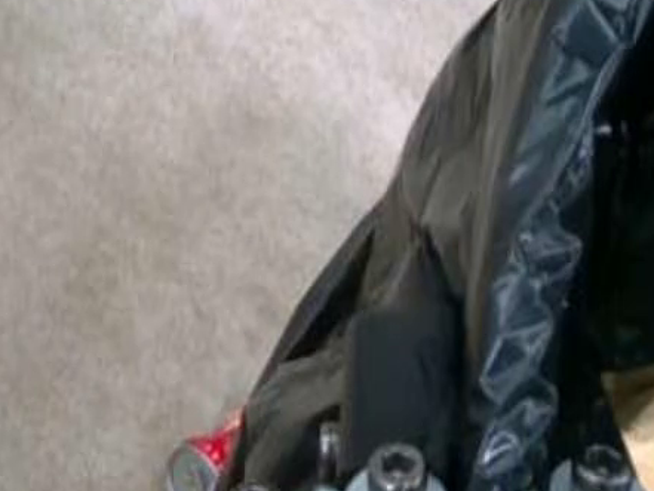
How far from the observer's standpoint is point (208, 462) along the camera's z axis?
535mm

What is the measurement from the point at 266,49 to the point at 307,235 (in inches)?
8.32

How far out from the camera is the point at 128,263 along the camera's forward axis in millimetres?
652

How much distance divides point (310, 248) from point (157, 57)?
8.79 inches

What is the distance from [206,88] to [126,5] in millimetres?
106

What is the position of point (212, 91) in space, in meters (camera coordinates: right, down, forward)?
(-0.122, -0.125, 0.809)

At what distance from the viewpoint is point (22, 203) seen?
631 mm

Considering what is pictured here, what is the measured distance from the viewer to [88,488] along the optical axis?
0.543m

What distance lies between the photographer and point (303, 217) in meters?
0.788

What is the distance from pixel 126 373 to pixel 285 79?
0.379 m

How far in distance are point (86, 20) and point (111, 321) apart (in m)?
0.272

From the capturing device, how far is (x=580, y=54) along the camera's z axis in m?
0.096

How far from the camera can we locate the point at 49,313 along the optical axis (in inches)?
23.40

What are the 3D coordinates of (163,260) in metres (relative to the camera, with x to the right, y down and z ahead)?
(-0.146, 0.010, 0.672)

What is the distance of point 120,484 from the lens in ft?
1.828

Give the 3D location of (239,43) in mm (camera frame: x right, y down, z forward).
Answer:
(-100, -177, 872)

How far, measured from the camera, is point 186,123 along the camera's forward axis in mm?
767
